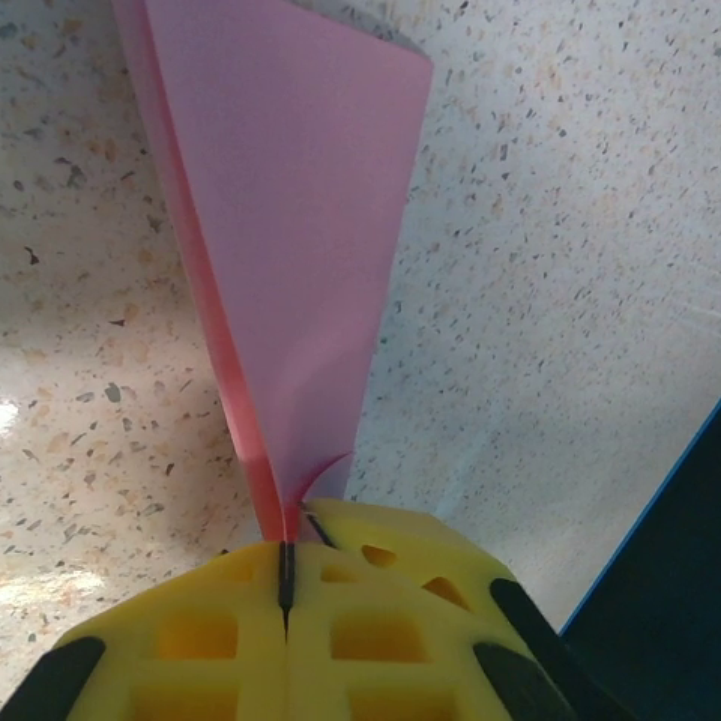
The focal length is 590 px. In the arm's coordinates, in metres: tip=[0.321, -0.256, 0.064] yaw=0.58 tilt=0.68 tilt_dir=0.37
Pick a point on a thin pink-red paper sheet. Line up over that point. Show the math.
Thin pink-red paper sheet: pixel (287, 226)
Going straight down, the gripper lands at: (137, 408)
Offset right in the picture ≈ 0.039 m
Offset up in the picture ≈ 0.033 m
Picture right, in the arm's axes = (cos(yaw), sin(yaw)) = (cos(0.58), sin(0.58)) = (0.836, 0.548)
Picture up, in the arm's axes = (-sin(yaw), cos(yaw)) = (-0.548, 0.836)
Move = offset right × picture right + offset up × picture up = 0.039 × (0.836, 0.548) + 0.033 × (-0.548, 0.836) = (0.015, 0.049) m
Goal = tip + move = (0.321, -0.256) + (0.015, 0.049) = (0.336, -0.207) m
Distance to move = √(0.015² + 0.049²) = 0.051 m
Lined up already (within 0.02 m)? 0.051 ≥ 0.02, so no
